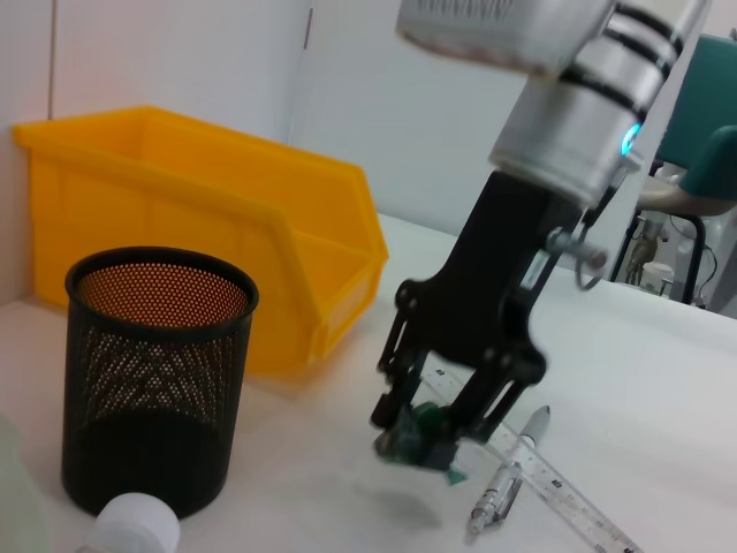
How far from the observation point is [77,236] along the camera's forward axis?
0.451 meters

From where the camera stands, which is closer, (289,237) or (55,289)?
(289,237)

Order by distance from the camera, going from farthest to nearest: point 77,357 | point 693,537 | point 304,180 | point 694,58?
point 694,58 > point 304,180 > point 693,537 > point 77,357

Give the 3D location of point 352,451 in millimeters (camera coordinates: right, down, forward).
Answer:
(-4, 98, 402)

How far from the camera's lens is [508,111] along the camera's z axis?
0.766 metres

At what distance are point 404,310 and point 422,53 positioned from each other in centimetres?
50.5

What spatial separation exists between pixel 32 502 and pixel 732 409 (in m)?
0.489

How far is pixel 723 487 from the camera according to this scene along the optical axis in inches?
17.45

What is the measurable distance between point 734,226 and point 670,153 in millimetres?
431

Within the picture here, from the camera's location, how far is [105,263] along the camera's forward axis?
332 mm

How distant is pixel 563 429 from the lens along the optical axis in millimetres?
469

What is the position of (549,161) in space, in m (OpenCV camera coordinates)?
(0.082, -0.051, 0.305)

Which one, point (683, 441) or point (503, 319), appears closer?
point (503, 319)

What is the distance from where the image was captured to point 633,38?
0.989 feet

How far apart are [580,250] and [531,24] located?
0.101 m

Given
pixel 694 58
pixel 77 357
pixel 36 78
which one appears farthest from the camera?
pixel 694 58

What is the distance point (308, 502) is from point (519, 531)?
0.365ft

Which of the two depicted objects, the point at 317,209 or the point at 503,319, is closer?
the point at 503,319

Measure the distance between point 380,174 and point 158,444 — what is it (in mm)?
575

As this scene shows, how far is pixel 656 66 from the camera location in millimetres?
306

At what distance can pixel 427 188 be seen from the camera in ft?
2.696

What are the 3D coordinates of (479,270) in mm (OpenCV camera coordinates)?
(54, -4, 318)

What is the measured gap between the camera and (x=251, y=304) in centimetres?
31.5
